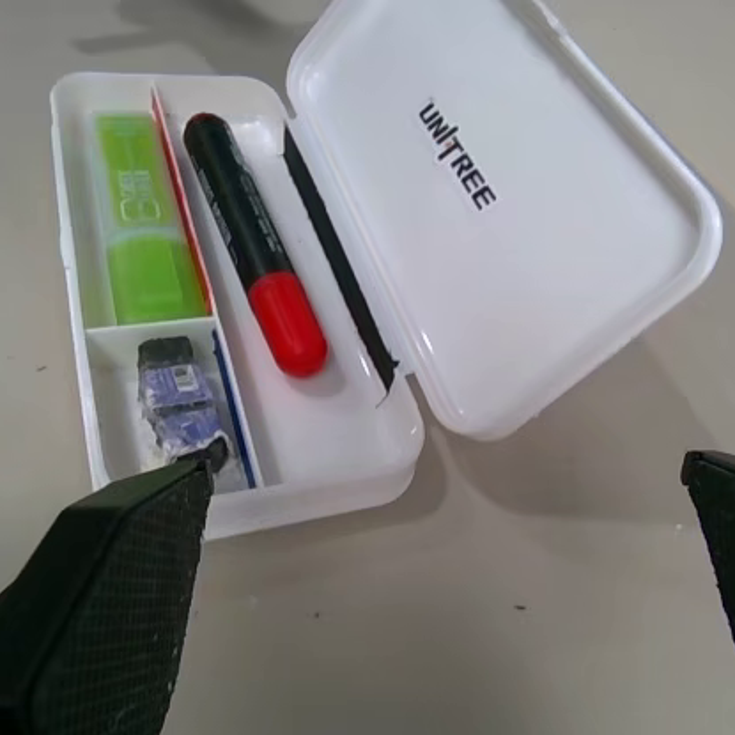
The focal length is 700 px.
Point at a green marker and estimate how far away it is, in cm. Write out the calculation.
Location: (153, 282)
Edge pixels: (99, 225), (175, 210)
Size in the image = sqrt((175 - 99)^2 + (225 - 210)^2) = 77 px
True size ≈ 2.4 cm
Distance = focal length * true size / size in the image = 700 * 2.4 / 77 = 21.8 cm
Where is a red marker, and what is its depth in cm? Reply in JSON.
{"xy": [284, 310], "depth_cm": 20.8}
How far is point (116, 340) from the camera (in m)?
0.194
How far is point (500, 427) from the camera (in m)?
0.183
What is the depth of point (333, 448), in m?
0.198
